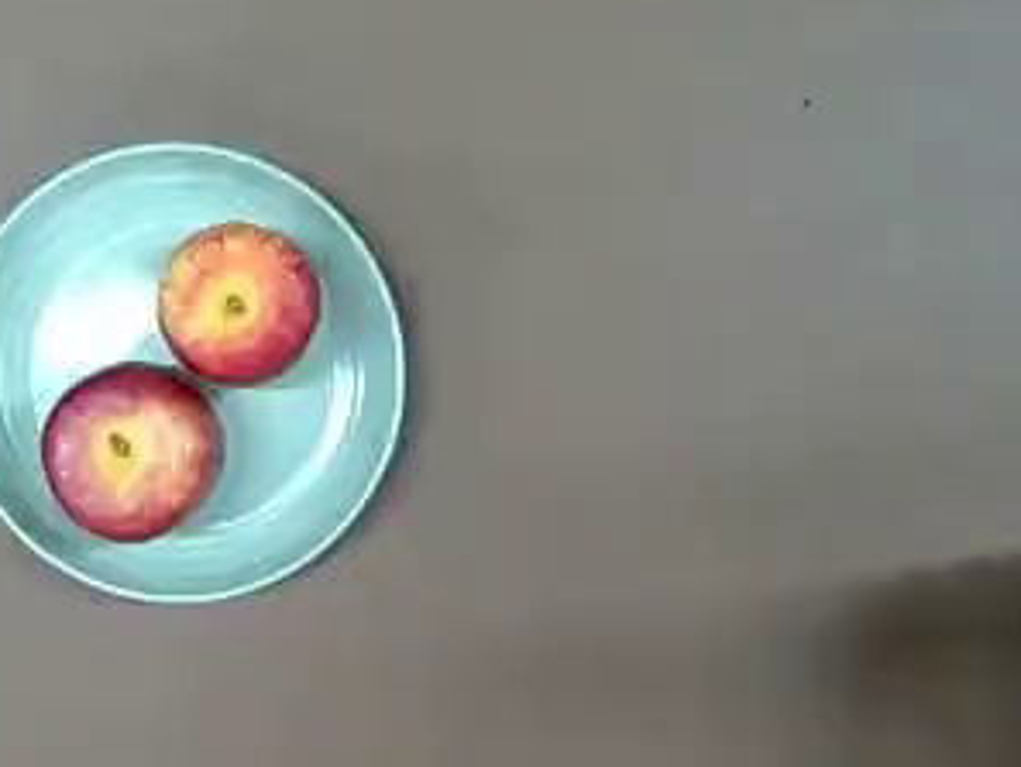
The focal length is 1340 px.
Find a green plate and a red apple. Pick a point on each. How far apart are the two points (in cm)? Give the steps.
Green plate: pixel (60, 287), depth ≈ 59.7 cm
Red apple: pixel (128, 438), depth ≈ 54.5 cm
Offset across the image ≈ 8.1 cm
Depth offset = 59.7 - 54.5 = 5.2 cm
Straight-line distance = sqrt(offset across the image^2 + depth offset^2) = sqrt(8.1^2 + 5.2^2) = 9.6 cm
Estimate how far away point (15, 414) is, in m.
0.599
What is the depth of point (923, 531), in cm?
61.5
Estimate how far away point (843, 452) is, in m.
0.611
